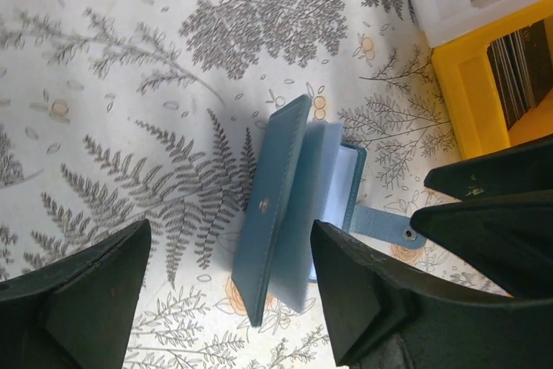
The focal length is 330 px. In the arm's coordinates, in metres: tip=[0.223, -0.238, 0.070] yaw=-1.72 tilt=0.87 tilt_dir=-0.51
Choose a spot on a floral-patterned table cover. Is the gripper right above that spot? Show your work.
Floral-patterned table cover: at (94, 104)
Where the gripper would land: (195, 210)
Offset right in the image ≈ -0.057 m
Offset up in the image ≈ 0.061 m
Image right, in the arm's axes = (cos(yaw), sin(yaw)) = (cos(-1.72), sin(-1.72)) = (-0.149, -0.989)
Image up, in the arm's axes = (-sin(yaw), cos(yaw)) = (0.989, -0.149)
Move = offset right × image right + offset up × image up = -0.057 × (-0.149, -0.989) + 0.061 × (0.989, -0.149) = (0.069, 0.047) m
New position = tip + move = (0.223, -0.238) + (0.069, 0.047) = (0.292, -0.191) m
Length of the move = √(0.069² + 0.047²) = 0.083 m
Lined up (within 0.02 m)? 0.083 ≥ 0.02, so no
